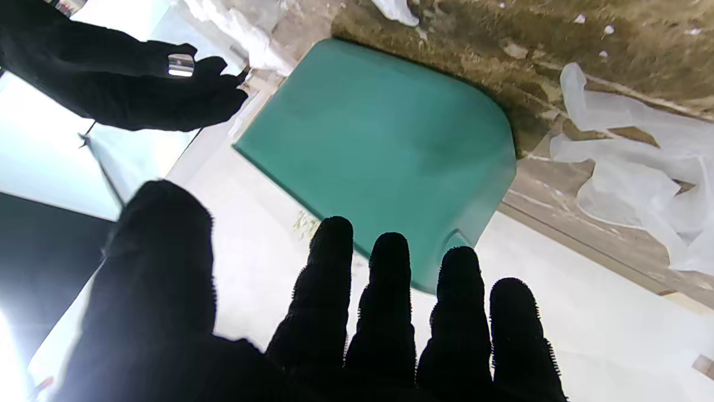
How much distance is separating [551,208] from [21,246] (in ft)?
10.61

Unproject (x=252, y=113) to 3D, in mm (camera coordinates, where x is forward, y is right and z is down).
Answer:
(1028, -326, -272)

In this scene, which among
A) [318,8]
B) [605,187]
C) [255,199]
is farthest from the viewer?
[255,199]

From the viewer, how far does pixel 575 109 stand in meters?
0.17

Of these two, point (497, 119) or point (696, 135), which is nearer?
point (696, 135)

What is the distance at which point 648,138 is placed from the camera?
164 millimetres

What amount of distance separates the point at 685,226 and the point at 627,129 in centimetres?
6.8

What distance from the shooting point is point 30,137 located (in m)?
1.96

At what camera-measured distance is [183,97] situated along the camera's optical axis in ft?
0.84

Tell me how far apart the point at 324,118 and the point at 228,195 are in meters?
0.72

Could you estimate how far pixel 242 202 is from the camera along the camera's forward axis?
2.871 ft

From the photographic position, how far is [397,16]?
0.22 meters

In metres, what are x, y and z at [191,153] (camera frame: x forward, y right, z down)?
(1.108, -0.556, -0.161)

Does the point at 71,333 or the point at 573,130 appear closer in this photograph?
the point at 573,130

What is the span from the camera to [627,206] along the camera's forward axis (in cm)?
22.9

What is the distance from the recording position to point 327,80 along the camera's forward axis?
292 mm

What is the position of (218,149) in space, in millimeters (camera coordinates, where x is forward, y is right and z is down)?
(1040, -438, -164)

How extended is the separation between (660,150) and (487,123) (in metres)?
0.10

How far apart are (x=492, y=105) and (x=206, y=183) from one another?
3.070 ft

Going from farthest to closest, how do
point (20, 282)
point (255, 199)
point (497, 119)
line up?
point (20, 282)
point (255, 199)
point (497, 119)

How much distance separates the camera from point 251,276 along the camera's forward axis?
0.76 metres

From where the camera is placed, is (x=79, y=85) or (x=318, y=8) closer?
(x=79, y=85)

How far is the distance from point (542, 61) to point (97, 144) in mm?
2705
